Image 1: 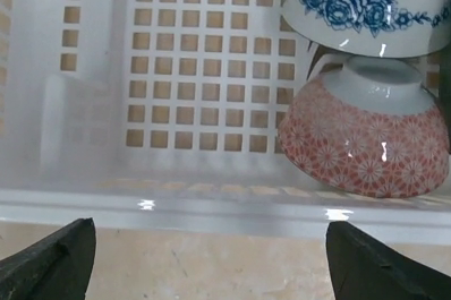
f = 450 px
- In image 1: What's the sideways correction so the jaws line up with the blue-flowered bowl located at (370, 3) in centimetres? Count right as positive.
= 9.2
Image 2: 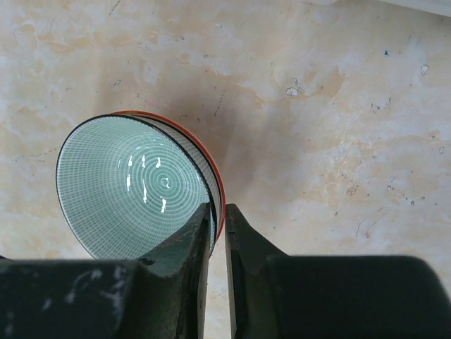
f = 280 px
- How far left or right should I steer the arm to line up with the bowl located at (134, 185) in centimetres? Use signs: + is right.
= -6.2
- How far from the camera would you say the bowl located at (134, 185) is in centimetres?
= 19.9
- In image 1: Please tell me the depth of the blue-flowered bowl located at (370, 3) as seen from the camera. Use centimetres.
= 26.1
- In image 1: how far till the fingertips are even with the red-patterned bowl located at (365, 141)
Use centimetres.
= 9.4
